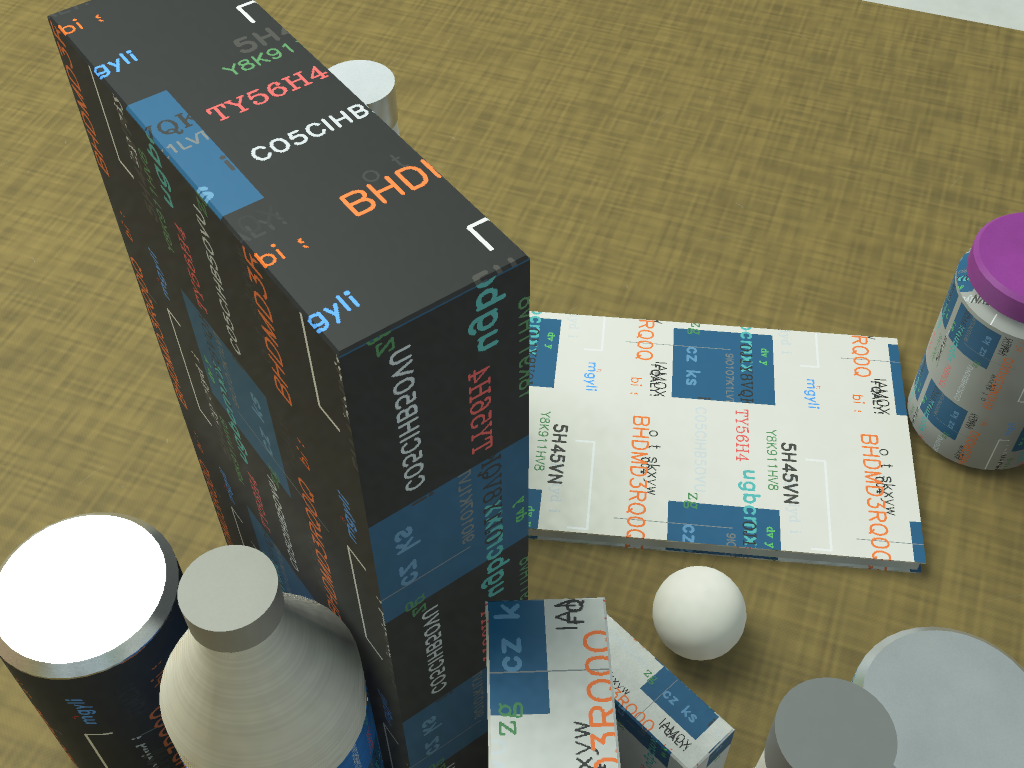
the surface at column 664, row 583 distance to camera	558 millimetres
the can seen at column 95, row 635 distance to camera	455 millimetres
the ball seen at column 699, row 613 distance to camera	538 millimetres
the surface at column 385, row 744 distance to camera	485 millimetres
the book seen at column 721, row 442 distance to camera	638 millimetres
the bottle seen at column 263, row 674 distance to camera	377 millimetres
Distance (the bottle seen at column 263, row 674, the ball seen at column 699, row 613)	228 millimetres
